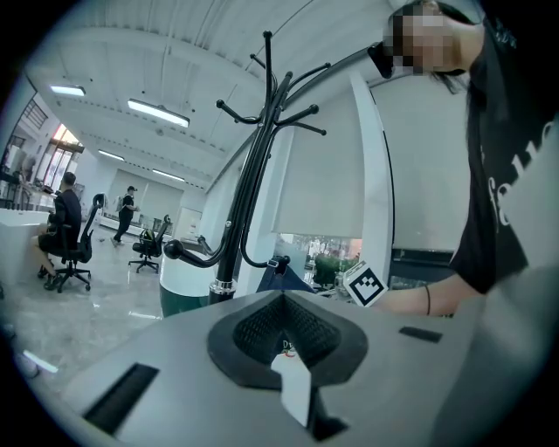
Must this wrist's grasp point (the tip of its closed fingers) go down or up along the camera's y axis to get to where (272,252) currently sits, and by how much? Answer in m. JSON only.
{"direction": "down", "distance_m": 0.209}

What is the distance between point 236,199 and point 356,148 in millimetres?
863

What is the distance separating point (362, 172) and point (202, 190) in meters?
4.845

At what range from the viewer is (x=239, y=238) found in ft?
0.823

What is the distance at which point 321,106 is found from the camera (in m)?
1.098

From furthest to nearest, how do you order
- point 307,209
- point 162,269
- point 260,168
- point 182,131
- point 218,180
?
point 218,180, point 182,131, point 162,269, point 307,209, point 260,168

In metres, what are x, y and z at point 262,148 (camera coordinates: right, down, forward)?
(-0.041, -0.170, 0.272)

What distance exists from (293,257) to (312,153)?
105.1 centimetres

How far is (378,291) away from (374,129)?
71.7cm

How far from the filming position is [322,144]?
96.3 centimetres

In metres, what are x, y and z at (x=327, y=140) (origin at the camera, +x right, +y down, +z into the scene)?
(0.379, -0.670, 0.928)

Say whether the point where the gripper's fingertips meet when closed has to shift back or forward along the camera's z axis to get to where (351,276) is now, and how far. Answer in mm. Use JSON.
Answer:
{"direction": "forward", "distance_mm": 107}

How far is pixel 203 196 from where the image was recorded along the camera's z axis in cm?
421.3

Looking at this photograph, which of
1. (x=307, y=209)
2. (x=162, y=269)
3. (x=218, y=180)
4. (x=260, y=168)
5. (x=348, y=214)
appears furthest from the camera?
(x=218, y=180)

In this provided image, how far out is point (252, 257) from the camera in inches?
42.33

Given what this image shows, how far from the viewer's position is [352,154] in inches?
28.91

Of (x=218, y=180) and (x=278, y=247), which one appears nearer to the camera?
(x=278, y=247)

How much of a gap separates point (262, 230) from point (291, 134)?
114.9cm

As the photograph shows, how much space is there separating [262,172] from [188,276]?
1488 millimetres

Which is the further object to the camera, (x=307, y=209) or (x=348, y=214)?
(x=307, y=209)

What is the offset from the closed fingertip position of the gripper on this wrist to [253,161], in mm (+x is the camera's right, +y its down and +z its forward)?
(-65, -186, 149)

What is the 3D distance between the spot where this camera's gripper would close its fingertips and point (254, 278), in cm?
107.1

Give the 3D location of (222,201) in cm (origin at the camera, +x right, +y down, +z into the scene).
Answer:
(-118.7, -46.2, 252.5)

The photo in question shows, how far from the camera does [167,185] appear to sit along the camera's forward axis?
365.0 cm

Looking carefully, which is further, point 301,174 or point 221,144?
point 221,144

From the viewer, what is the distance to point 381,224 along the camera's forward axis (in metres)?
0.410

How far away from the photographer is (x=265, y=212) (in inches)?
45.25
